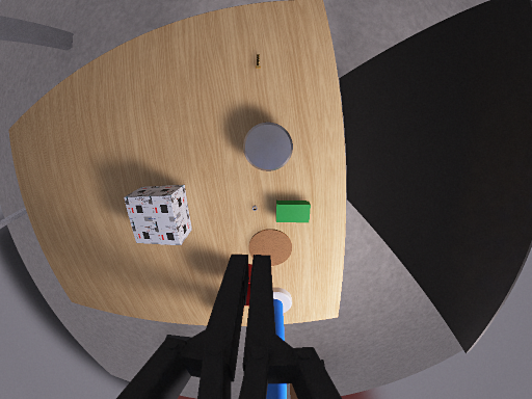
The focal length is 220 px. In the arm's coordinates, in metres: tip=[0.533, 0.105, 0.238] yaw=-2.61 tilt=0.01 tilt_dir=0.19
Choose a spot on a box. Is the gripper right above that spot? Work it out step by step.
Box: at (159, 214)
Where the gripper would land: (264, 170)
Error right in the picture ≈ -0.193 m
Error up in the picture ≈ -0.073 m
Picture right, in the arm's axes = (cos(yaw), sin(yaw)) = (cos(-2.61), sin(-2.61)) = (-0.862, -0.507)
Picture up, in the arm's axes = (-sin(yaw), cos(yaw)) = (0.507, -0.862)
Move = error right · picture right + error up · picture up = -0.193 · (-0.862, -0.507) + (-0.073) · (0.507, -0.862) = (0.129, 0.161) m
Goal = tip + move = (0.533, 0.105) + (0.129, 0.161) = (0.662, 0.266) m
Length of the move = √(0.129² + 0.161²) = 0.206 m
Lined up (within 0.02 m)? 0.206 ≥ 0.02, so no
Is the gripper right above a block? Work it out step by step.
Block: at (293, 211)
Where the gripper would land: (264, 170)
Error right in the picture ≈ 0.055 m
Error up in the picture ≈ -0.081 m
Picture right, in the arm's axes = (cos(yaw), sin(yaw)) = (cos(-2.61), sin(-2.61)) = (-0.862, -0.507)
Picture up, in the arm's axes = (-sin(yaw), cos(yaw)) = (0.507, -0.862)
Move = error right · picture right + error up · picture up = 0.055 · (-0.862, -0.507) + (-0.081) · (0.507, -0.862) = (-0.088, 0.042) m
Goal = tip + move = (0.533, 0.105) + (-0.088, 0.042) = (0.445, 0.147) m
Length of the move = √((-0.088)² + 0.042²) = 0.098 m
Lined up (within 0.02 m)? 0.098 ≥ 0.02, so no
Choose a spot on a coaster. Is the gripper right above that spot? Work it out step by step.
Coaster: at (271, 245)
Where the gripper would land: (264, 170)
Error right in the picture ≈ 0.015 m
Error up in the picture ≈ -0.169 m
Picture right, in the arm's axes = (cos(yaw), sin(yaw)) = (cos(-2.61), sin(-2.61)) = (-0.862, -0.507)
Picture up, in the arm's axes = (-sin(yaw), cos(yaw)) = (0.507, -0.862)
Move = error right · picture right + error up · picture up = 0.015 · (-0.862, -0.507) + (-0.169) · (0.507, -0.862) = (-0.099, 0.138) m
Goal = tip + move = (0.533, 0.105) + (-0.099, 0.138) = (0.434, 0.243) m
Length of the move = √((-0.099)² + 0.138²) = 0.170 m
Lined up (within 0.02 m)? 0.170 ≥ 0.02, so no
